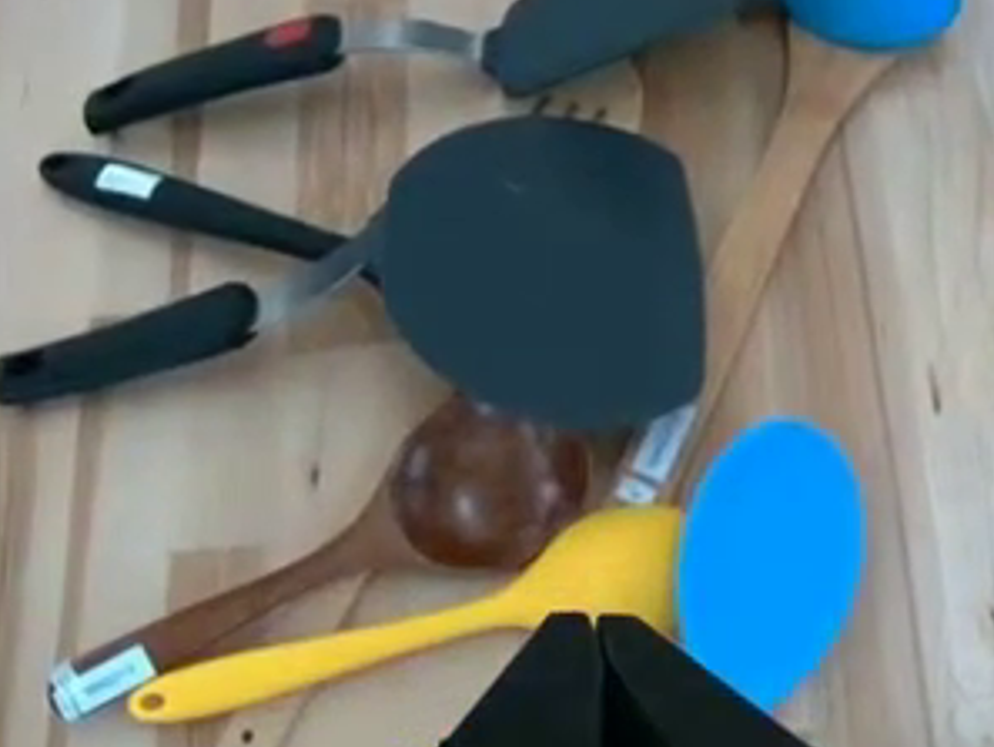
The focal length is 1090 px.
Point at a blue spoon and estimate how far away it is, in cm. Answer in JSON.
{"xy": [771, 547], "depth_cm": 33.2}
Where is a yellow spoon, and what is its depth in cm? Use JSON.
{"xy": [607, 567], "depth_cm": 35.0}
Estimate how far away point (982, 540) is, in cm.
33.9
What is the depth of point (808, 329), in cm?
37.2
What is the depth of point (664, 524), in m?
0.353
